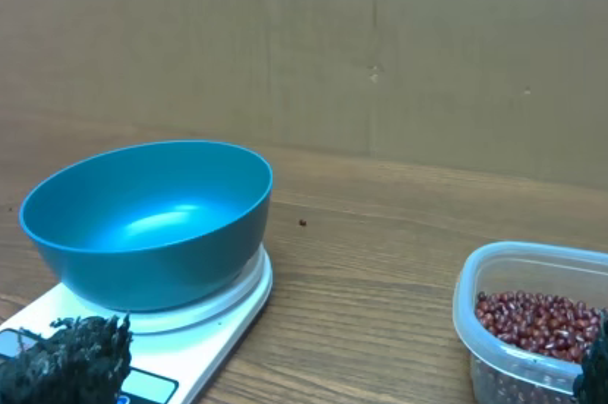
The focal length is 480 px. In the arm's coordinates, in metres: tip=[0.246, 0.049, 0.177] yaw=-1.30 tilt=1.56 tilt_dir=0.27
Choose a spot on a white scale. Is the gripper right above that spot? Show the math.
White scale: at (211, 359)
Going straight down, the gripper lands: below the picture
Gap right in the picture ≈ -0.091 m
Gap up in the picture ≈ 0.149 m
Picture right, in the arm's axes = (cos(yaw), sin(yaw)) = (cos(-1.30), sin(-1.30)) = (0.267, -0.964)
Picture up, in the arm's axes = (-sin(yaw), cos(yaw)) = (0.964, 0.267)
Move = gap right * picture right + gap up * picture up = -0.091 * (0.267, -0.964) + 0.149 * (0.964, 0.267) = (0.119, 0.128) m
Goal = tip + move = (0.246, 0.049) + (0.119, 0.128) = (0.365, 0.177) m
Distance to move = sqrt(0.119^2 + 0.128^2) = 0.175 m
Lined up (within 0.02 m)? 0.175 >= 0.02, so no
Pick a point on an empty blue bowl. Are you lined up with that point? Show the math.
Empty blue bowl: at (148, 218)
Going straight down, the gripper lands: below the picture
Gap right in the picture ≈ -0.178 m
Gap up in the picture ≈ 0.272 m
Picture right, in the arm's axes = (cos(yaw), sin(yaw)) = (cos(-1.30), sin(-1.30)) = (0.267, -0.964)
Picture up, in the arm's axes = (-sin(yaw), cos(yaw)) = (0.964, 0.267)
Move = gap right * picture right + gap up * picture up = -0.178 * (0.267, -0.964) + 0.272 * (0.964, 0.267) = (0.215, 0.244) m
Goal = tip + move = (0.246, 0.049) + (0.215, 0.244) = (0.461, 0.293) m
Distance to move = sqrt(0.215^2 + 0.244^2) = 0.325 m
Lined up (within 0.02 m)? 0.325 >= 0.02, so no
